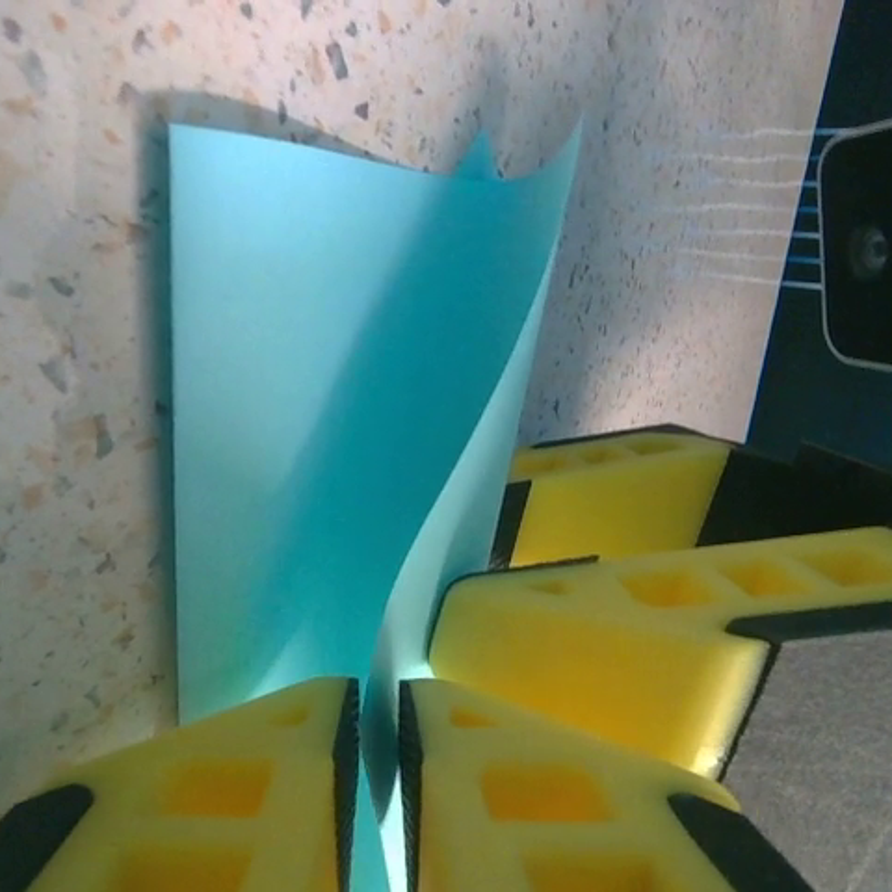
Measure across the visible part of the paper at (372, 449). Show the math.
Actual span: about 7.9 cm
Opposite edges: (369, 755), (375, 162)
Span in pixels = sqrt((375 - 369)^2 + (755 - 162)^2) = 593 px
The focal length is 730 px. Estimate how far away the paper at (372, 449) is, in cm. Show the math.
Distance = focal length * actual span / span in pixels = 730 * 7.9 / 593 = 9.7 cm
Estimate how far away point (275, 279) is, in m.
0.089
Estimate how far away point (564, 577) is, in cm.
9.8
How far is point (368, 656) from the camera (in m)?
0.120
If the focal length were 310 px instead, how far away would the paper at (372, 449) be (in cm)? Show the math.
Distance = focal length * actual span / span in pixels = 310 * 7.9 / 593 = 4.1 cm
